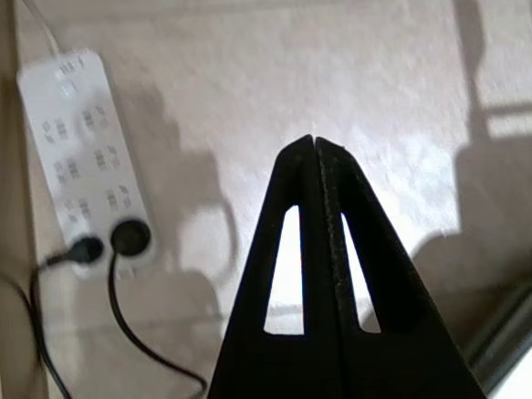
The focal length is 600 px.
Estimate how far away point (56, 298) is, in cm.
59.6
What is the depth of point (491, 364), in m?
0.423
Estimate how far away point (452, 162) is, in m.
0.624
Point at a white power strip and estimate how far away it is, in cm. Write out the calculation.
Location: (69, 107)
Edge pixels: (55, 57), (109, 236)
Apparent size = √((109 − 55)² + (236 − 57)²) = 187 px
Actual size ≈ 17.9 cm
Depth = focal length × actual size ÷ apparent size = 600 × 17.9 ÷ 187 = 57.4 cm
